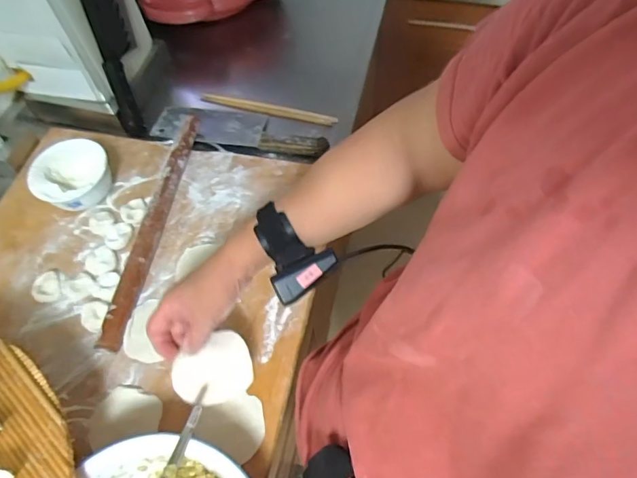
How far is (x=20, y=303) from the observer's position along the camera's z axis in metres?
0.60

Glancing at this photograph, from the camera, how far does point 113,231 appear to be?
632 millimetres

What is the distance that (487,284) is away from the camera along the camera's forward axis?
22.8cm

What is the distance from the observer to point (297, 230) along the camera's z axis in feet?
1.48

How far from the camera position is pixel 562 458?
0.644 feet

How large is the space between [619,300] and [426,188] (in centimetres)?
27.4

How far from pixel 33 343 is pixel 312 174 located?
16.51 inches

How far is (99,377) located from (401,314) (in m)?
0.41

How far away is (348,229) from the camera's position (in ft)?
1.52

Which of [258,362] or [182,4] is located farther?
[182,4]

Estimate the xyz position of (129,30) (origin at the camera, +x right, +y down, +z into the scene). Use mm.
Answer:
(-298, -328, 722)

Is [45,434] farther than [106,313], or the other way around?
[106,313]

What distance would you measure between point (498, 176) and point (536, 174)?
2.8 centimetres

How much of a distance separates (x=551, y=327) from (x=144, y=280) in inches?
20.11

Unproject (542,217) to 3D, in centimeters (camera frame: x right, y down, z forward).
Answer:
(9.7, -0.9, 20.0)

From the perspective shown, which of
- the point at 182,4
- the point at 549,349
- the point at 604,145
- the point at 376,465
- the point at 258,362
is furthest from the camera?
the point at 182,4

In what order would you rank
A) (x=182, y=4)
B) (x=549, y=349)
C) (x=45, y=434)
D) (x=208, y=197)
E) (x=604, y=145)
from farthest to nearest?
(x=182, y=4) > (x=208, y=197) > (x=45, y=434) > (x=549, y=349) > (x=604, y=145)

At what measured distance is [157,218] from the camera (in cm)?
62.4

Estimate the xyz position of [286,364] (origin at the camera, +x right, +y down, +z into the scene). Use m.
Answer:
(-0.038, 0.148, 0.541)

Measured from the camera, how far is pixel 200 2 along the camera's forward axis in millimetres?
819

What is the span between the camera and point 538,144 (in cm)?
21.2

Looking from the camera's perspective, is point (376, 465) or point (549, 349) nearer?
point (549, 349)

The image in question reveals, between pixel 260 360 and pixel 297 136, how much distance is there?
35.7 cm
